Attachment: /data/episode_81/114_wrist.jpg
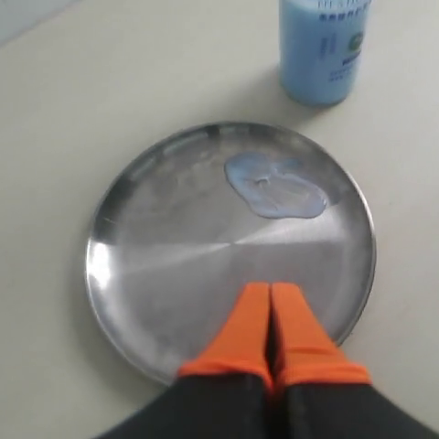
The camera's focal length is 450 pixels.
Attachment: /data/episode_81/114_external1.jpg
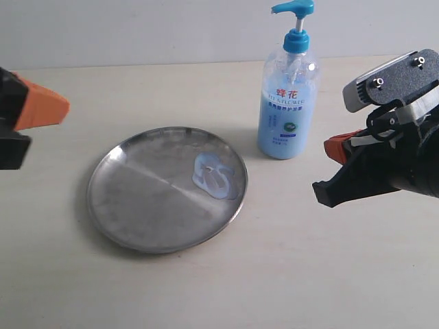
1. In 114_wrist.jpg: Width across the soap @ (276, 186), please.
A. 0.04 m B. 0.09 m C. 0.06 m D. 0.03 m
B. 0.09 m
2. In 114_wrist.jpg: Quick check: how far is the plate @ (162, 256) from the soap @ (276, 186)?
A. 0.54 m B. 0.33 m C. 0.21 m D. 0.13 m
D. 0.13 m
